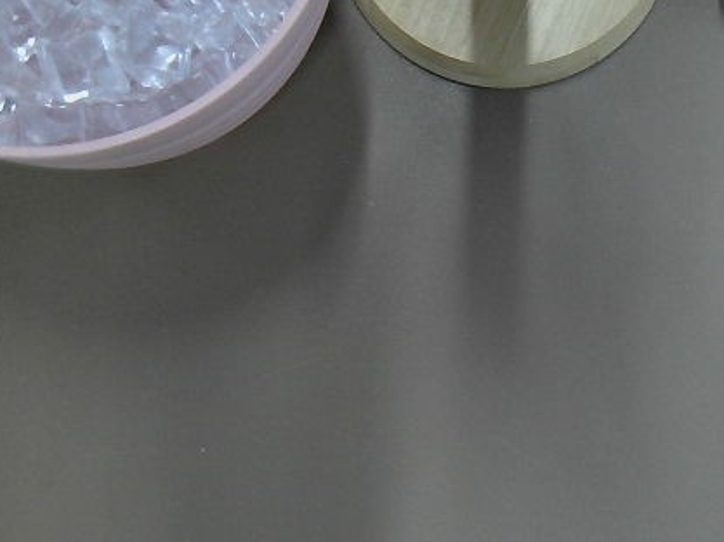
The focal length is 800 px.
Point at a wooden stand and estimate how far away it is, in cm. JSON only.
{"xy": [483, 13], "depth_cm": 34.7}
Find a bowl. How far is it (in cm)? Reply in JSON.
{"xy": [70, 54], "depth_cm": 29.3}
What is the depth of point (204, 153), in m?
0.350
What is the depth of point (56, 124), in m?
0.280
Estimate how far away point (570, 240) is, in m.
0.350
